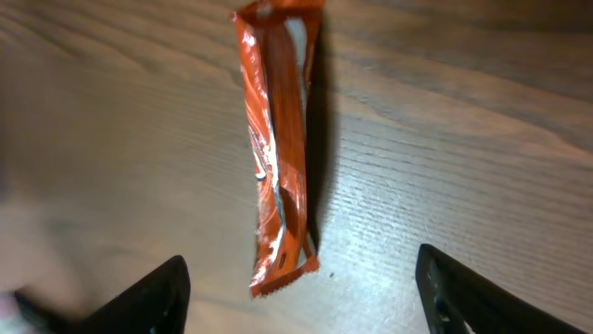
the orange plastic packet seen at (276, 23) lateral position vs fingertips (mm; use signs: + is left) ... 8
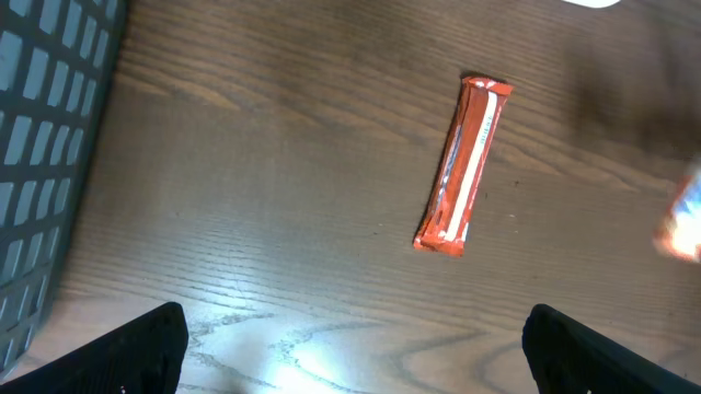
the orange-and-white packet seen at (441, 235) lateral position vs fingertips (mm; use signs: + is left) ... -88
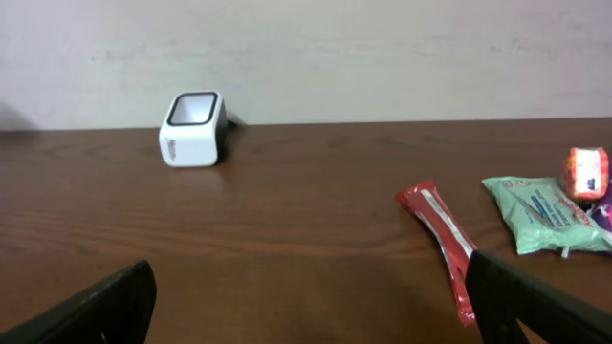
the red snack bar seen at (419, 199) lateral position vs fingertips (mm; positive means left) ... -138
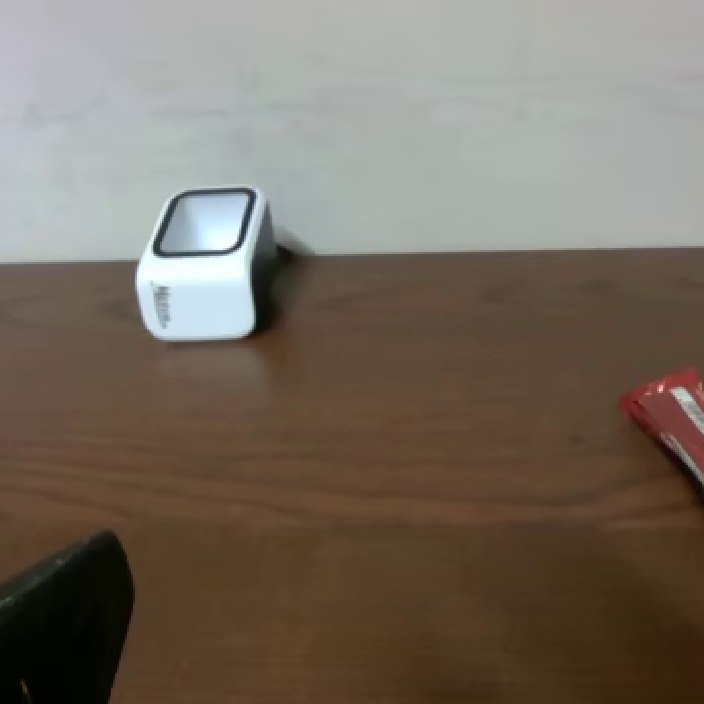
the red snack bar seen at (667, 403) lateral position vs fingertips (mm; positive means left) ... -137
